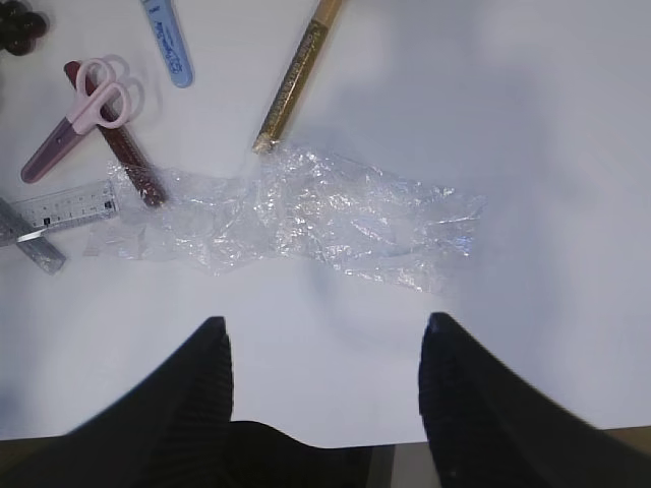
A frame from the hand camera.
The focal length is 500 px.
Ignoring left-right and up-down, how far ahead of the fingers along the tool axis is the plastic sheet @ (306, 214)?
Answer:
229mm
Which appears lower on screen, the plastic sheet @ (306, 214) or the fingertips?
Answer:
the fingertips
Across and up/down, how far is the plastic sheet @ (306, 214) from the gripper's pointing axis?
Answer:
left by 8mm, then down by 67mm
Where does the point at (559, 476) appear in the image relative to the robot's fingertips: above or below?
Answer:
below
